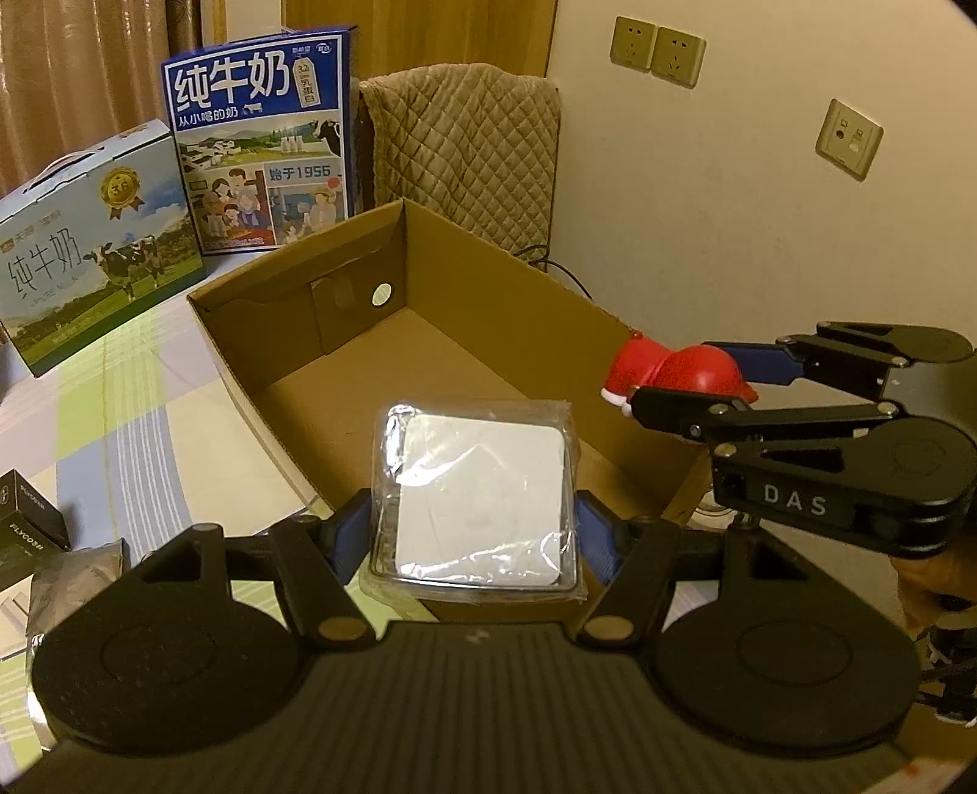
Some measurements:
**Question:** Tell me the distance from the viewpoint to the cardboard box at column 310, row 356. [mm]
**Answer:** Approximately 417 mm.

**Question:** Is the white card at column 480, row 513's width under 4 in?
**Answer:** Yes.

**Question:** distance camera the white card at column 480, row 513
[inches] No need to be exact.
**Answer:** Approximately 5 in.

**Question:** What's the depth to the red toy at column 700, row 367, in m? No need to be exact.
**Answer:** Approximately 0.16 m.

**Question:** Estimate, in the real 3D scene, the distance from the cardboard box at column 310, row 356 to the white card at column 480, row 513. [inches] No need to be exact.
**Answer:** Approximately 13 in.

